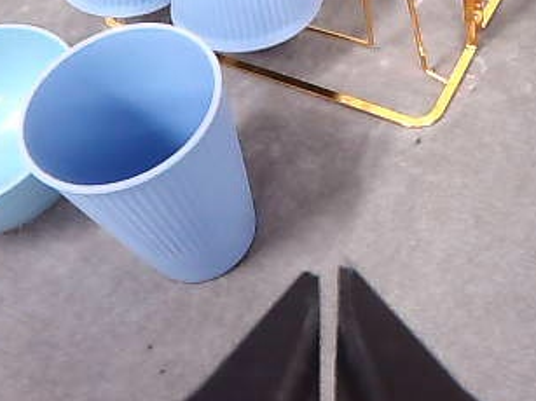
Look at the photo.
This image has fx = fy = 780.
[request] Is the claim 'the cup at <145, 150> is not on the left side of the photo' correct?
[reply] No
[request] To get the cup at <145, 150> out of the picture by the longest sideways route, do I slide it left or right?
[reply] Right
